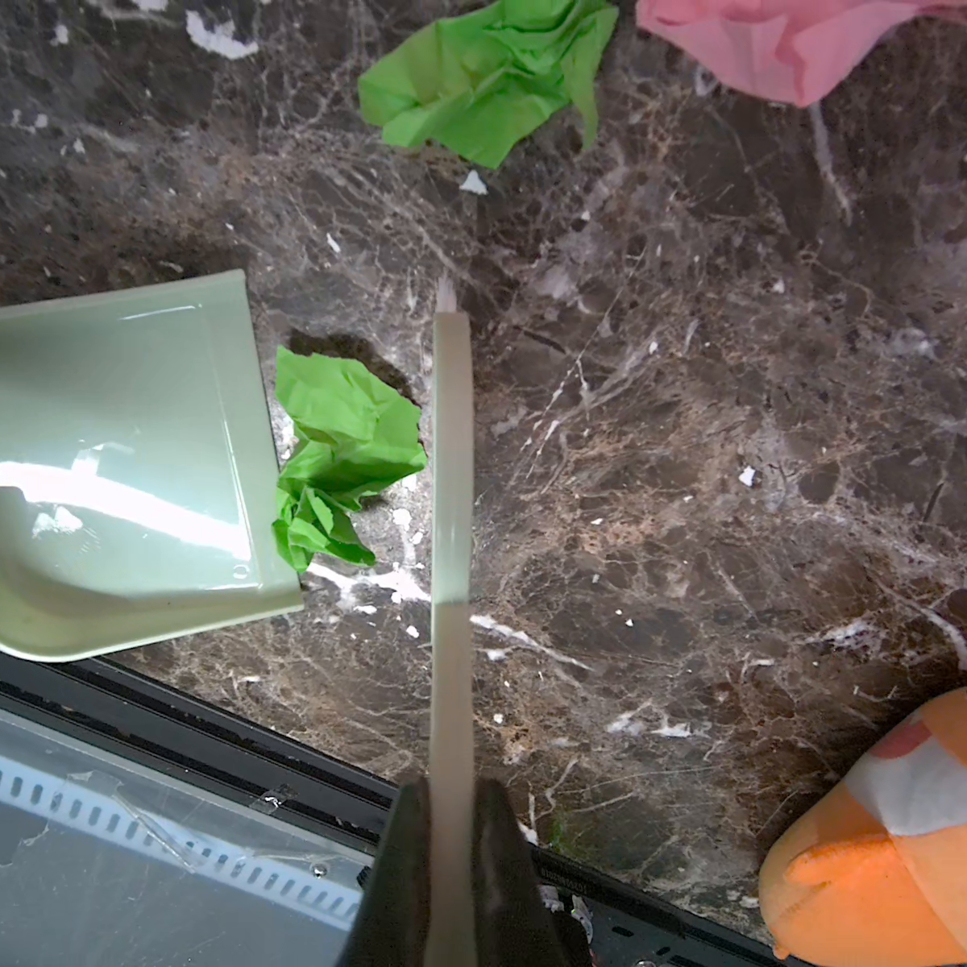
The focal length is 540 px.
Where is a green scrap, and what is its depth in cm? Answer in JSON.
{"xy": [491, 68], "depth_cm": 15.7}
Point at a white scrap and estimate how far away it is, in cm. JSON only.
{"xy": [217, 42], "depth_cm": 16.5}
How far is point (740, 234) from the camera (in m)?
0.184
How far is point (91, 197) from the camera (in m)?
0.183
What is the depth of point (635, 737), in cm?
28.4
